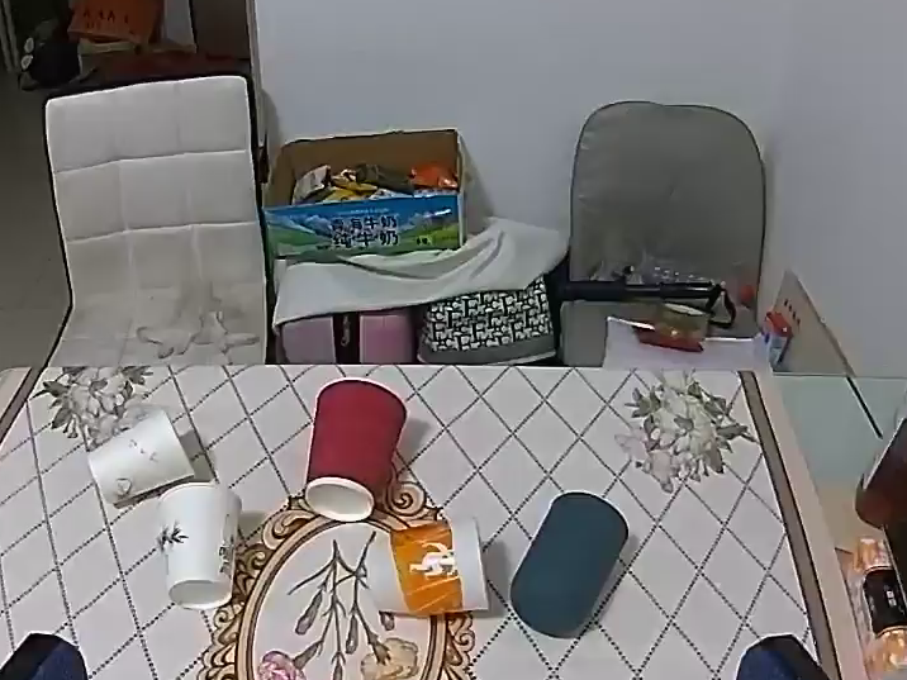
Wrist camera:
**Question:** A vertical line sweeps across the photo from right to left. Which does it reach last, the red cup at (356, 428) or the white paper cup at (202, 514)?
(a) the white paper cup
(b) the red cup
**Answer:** a

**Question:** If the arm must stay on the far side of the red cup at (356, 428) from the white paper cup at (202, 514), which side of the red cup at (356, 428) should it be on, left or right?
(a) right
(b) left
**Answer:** a

